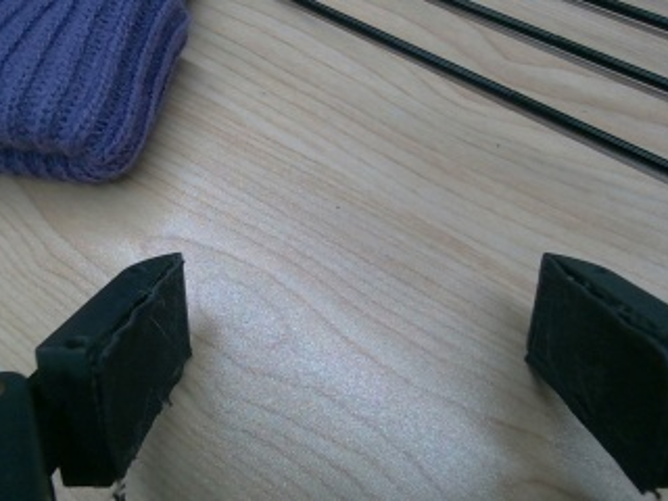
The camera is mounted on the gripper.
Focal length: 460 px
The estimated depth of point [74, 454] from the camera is 5.9 cm.
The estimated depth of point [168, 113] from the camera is 13.7 cm.
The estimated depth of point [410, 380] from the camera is 10.0 cm.
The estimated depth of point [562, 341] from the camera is 7.9 cm.
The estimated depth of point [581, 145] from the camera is 13.4 cm.
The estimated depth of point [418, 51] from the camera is 15.1 cm.
